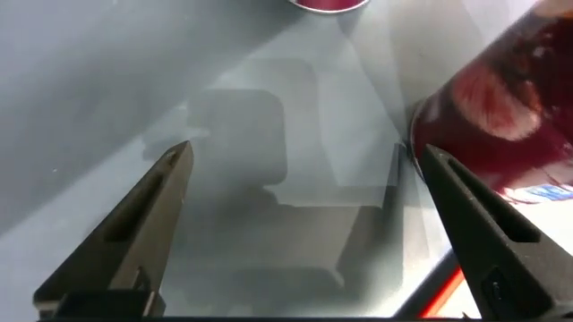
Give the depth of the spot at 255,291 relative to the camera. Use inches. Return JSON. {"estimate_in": 4.8}
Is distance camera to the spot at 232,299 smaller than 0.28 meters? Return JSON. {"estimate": true}
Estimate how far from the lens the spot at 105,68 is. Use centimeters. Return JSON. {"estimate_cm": 14.5}
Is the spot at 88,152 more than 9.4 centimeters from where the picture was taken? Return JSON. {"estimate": true}
